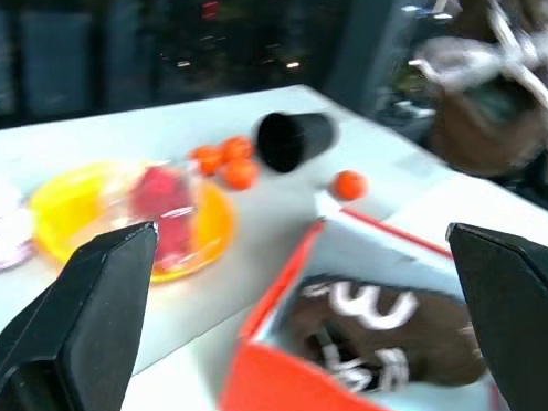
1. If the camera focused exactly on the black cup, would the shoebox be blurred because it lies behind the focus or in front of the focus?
In front of the focus
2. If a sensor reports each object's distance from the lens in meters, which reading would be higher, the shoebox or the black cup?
The black cup
